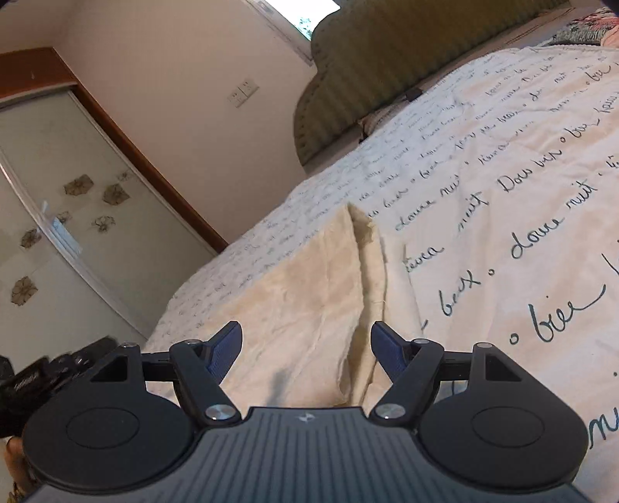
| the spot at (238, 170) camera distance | 157.5 centimeters |
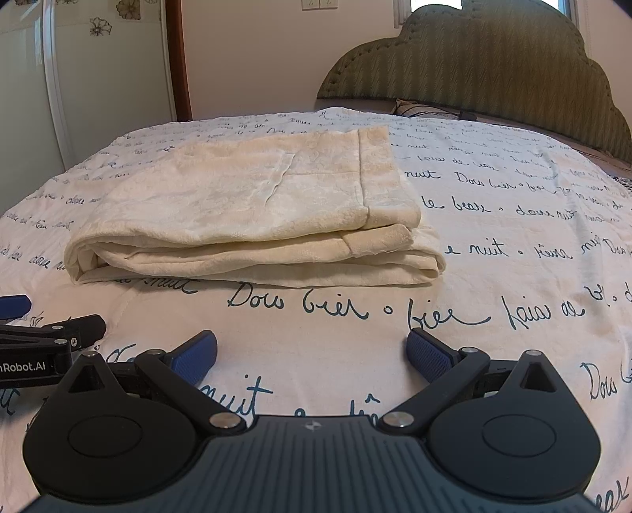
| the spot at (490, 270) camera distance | 17.8 centimeters |
